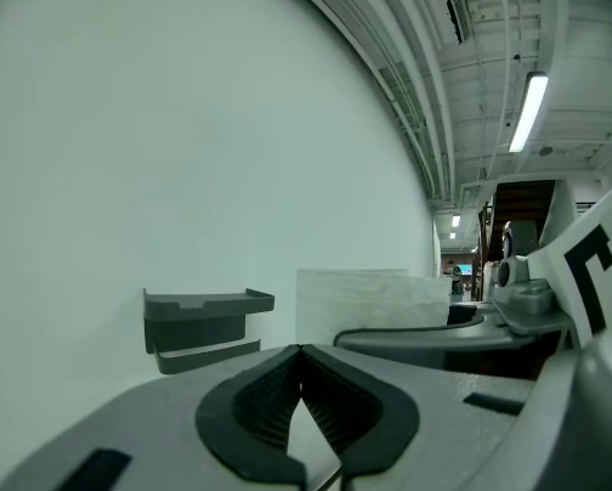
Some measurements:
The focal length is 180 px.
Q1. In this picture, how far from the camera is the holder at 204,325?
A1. about 254 mm

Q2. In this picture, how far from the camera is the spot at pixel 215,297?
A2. about 264 mm

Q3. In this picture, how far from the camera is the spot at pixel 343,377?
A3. about 65 mm

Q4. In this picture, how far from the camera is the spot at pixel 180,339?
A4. about 223 mm

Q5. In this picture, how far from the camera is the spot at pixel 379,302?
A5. about 101 mm

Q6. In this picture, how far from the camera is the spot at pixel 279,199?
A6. about 408 mm

